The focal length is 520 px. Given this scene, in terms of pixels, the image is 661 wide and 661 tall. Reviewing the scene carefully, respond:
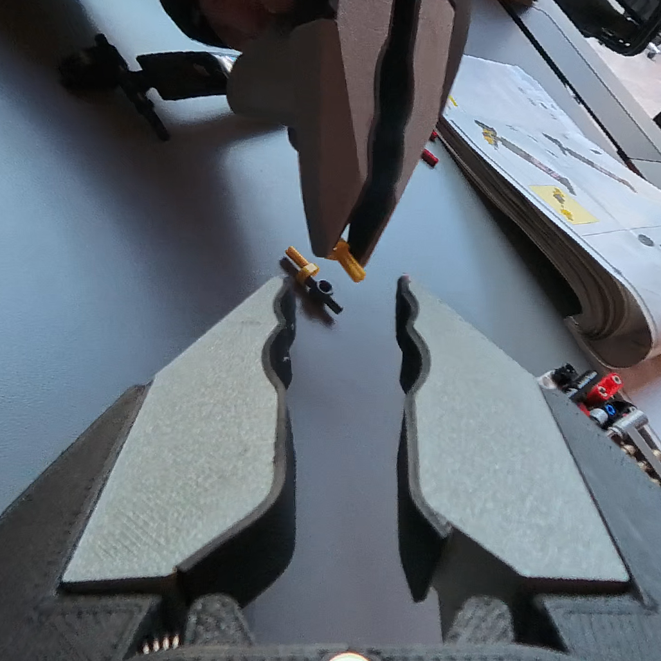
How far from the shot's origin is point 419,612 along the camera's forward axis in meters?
0.169

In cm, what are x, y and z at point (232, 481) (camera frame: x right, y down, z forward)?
(-1.4, 2.2, 7.6)

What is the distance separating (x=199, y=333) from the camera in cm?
18.7

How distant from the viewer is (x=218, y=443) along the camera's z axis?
8.3cm

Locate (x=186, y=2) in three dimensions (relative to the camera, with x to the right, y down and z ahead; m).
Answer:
(-0.058, -0.133, 0.213)

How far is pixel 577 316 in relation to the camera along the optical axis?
295 mm

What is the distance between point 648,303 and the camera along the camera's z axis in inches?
10.44

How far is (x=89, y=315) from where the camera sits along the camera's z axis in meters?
0.172

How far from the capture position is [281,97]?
0.538 ft

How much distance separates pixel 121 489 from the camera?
7.5 cm

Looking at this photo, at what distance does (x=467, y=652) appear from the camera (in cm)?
5.2
